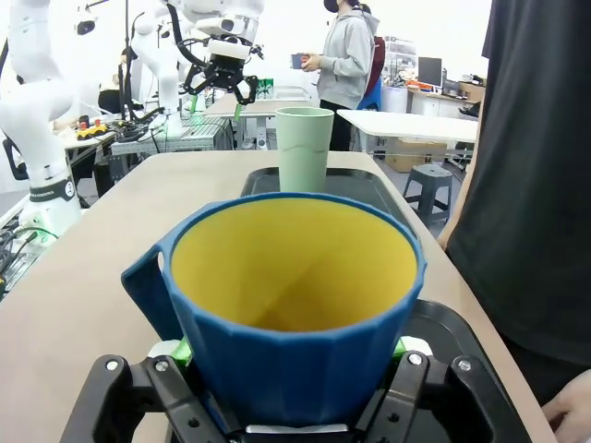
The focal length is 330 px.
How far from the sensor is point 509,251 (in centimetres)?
31.7

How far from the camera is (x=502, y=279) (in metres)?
0.327

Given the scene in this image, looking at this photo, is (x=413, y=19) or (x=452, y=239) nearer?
(x=452, y=239)

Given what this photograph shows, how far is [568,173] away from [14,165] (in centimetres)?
290.7

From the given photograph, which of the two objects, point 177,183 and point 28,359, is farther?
point 177,183

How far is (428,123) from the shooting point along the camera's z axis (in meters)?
1.455

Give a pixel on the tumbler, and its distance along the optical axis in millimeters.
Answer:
(305, 148), 463 millimeters

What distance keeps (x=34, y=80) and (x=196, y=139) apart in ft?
3.744

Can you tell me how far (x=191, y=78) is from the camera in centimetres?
61.8

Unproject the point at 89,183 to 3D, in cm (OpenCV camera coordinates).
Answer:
(-174.3, -38.3, 241.2)

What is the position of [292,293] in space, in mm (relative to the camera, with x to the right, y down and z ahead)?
(-2, 28, 139)

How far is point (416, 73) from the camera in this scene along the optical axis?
3967 millimetres

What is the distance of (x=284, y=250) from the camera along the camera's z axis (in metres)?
0.131

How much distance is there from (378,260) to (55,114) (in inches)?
32.30

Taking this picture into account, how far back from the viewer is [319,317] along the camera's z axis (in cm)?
14.1

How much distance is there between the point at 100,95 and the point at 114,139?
84.49 inches

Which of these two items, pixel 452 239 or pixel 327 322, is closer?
pixel 327 322

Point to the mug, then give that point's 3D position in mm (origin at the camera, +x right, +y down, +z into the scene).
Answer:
(295, 305), at (0, 33, 141)

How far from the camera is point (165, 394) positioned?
0.078m
